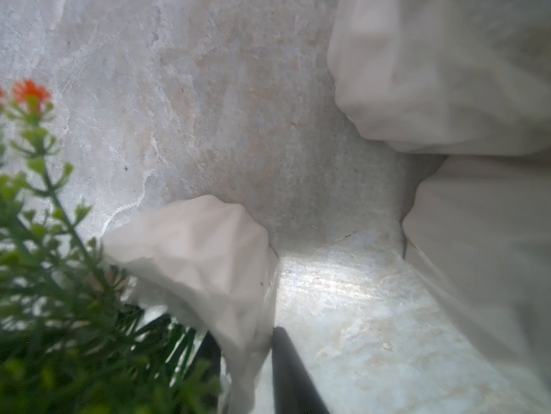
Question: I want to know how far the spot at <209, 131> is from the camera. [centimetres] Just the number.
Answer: 12.4

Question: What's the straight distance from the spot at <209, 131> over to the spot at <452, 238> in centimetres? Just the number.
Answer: 11.7

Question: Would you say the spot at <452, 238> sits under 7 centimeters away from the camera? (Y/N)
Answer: N

